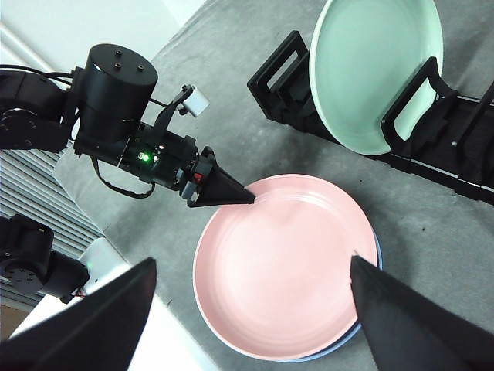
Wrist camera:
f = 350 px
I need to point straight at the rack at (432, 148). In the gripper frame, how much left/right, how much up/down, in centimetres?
21.0cm to the right, 3.7cm down.
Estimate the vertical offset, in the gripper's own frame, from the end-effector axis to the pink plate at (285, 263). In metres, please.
0.164m down.
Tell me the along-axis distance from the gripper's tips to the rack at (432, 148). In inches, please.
11.6in.
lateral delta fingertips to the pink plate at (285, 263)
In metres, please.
0.038m to the right.
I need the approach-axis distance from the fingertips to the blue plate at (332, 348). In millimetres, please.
151mm.
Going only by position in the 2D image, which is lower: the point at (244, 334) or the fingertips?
The point at (244, 334).
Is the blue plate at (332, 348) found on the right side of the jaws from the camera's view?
Yes.
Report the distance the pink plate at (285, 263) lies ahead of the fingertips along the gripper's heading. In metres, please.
0.245m.
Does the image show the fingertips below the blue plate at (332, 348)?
No.
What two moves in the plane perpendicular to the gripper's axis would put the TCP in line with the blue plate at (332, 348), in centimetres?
7.5cm to the right, 19.5cm down.
